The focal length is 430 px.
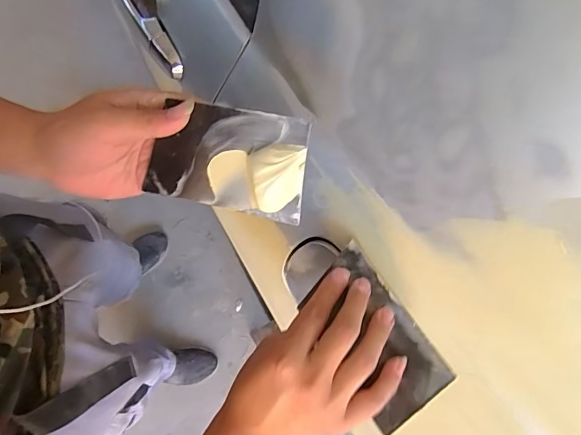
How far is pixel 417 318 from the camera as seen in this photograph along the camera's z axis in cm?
35.3

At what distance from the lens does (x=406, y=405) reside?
33.5 centimetres

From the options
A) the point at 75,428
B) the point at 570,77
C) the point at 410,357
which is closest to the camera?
the point at 570,77

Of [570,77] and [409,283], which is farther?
[409,283]

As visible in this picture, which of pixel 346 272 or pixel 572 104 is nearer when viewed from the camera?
pixel 572 104

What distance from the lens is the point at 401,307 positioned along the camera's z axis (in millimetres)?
360

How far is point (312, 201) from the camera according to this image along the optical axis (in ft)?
1.314

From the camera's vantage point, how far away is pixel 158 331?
1276 mm

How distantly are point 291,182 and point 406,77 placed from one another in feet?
0.351

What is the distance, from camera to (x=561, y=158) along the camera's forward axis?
24.6 centimetres

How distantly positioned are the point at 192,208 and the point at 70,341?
2.876ft

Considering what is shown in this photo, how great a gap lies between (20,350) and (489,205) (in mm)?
416

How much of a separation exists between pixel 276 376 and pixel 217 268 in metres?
1.049

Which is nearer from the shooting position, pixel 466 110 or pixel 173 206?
pixel 466 110

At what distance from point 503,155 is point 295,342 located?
191mm

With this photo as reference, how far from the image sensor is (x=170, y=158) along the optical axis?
32.4 centimetres

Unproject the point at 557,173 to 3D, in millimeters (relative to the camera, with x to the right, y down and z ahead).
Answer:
(155, -26, 250)

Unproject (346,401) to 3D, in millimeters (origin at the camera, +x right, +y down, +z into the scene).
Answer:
(40, 133, 310)

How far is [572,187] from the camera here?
248mm

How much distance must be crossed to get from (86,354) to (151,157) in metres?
0.322

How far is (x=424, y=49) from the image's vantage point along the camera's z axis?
0.911 feet

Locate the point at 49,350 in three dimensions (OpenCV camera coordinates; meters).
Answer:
(-0.253, 0.140, 0.453)

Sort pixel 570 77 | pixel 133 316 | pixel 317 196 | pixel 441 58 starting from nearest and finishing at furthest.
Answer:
1. pixel 570 77
2. pixel 441 58
3. pixel 317 196
4. pixel 133 316
